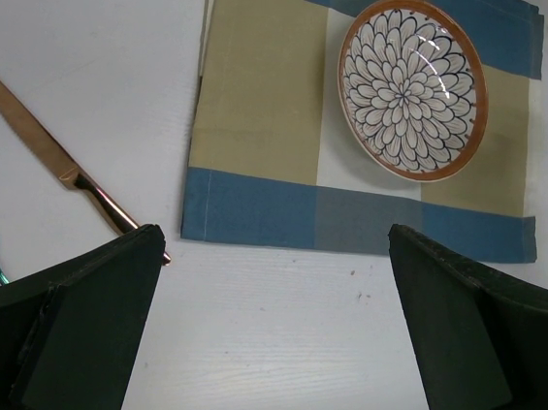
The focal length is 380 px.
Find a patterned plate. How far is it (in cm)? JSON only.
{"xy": [413, 89], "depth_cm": 44.4}
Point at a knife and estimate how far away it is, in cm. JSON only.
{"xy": [29, 130], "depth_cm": 30.2}
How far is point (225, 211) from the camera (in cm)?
35.7
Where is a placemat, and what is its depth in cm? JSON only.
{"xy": [281, 176], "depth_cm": 38.0}
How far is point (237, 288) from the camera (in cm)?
36.1
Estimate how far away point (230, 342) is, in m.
0.36
